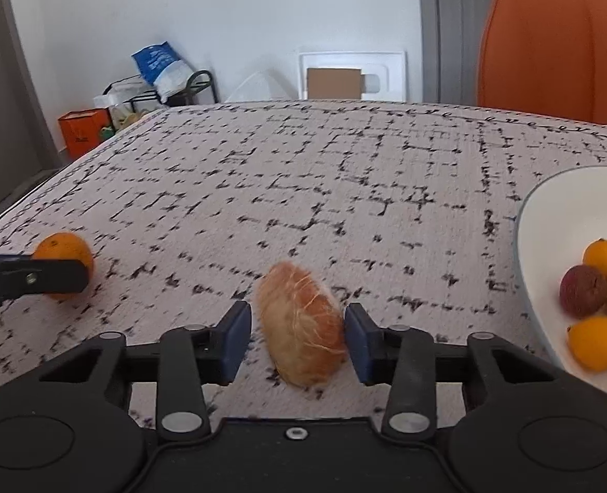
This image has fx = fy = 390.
If you measured from the camera, would point (306,16) or point (490,124) be closer?
A. point (306,16) B. point (490,124)
B
If you measured from the camera, would point (53,141) or point (560,97) be closer?
A. point (53,141) B. point (560,97)
B
If you measured from the camera, would point (388,298) or point (218,236) be closer?
A. point (388,298) B. point (218,236)
A
